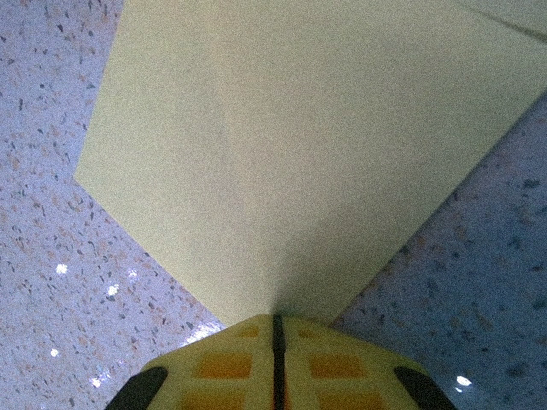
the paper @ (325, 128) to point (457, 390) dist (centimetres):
6.7
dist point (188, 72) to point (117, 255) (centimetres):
6.8
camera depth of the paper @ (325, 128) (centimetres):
7.4
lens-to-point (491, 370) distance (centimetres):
7.2
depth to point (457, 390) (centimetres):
7.6
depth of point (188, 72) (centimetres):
8.7
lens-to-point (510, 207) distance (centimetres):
6.3
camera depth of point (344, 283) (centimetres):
8.1
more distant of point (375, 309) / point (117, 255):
point (117, 255)
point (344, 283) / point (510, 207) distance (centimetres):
3.8
